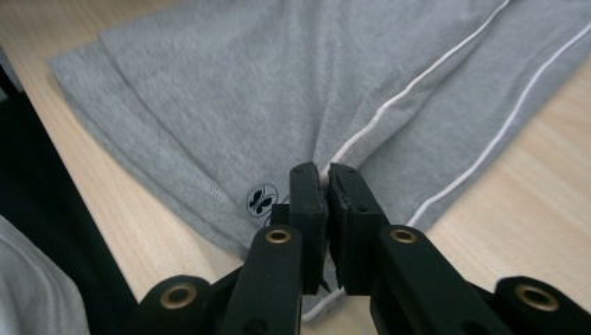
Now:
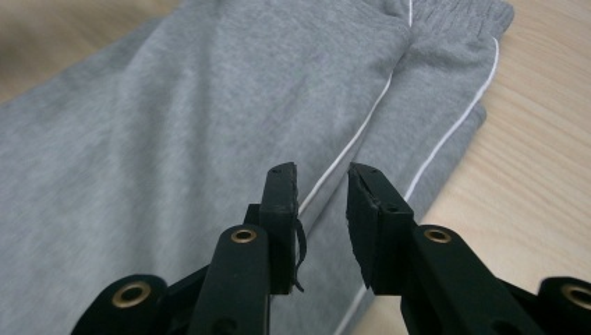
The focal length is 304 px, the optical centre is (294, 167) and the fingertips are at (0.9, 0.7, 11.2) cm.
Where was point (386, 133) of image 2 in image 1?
[508, 41]
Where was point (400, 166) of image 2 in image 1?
[520, 69]
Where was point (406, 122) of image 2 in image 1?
[526, 35]
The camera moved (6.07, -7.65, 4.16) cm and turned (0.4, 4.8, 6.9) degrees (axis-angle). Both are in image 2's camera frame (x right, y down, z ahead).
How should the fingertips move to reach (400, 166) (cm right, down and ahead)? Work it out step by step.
In image 1: (520, 69)
Lens distortion: small
Corrected for the turn = (520, 69) rotated by (-0.4, -4.8, -6.9) degrees = (470, 53)
Disparity in y = 53 - 166 = -113 px
Pixels from centre = 53 - 167 = -114 px
Depth = (focal length * move down - pixels from centre * move ahead) / disparity = (304 * (-7.65) - (-114) * 4.16) / (-113) = (-2325.6 - (-474.24)) / (-113) = -1851.36 / (-113) = 16.4 cm
Right of the camera = (x - centre x) * depth / focal length = (400 - 294) * 16.4 / 304 = 5.7 cm
Down from the camera = (y - centre y) * depth / focal length = (166 - 167) * 16.4 / 304 = -0.1 cm
From the fingertips = (right, down, depth) - fingertips = (5.7, -0.1, 16.4) - (0.9, 0.7, 11.2) = (4.8, -0.8, 5.2) cm
Is that point where the fingertips would close? no
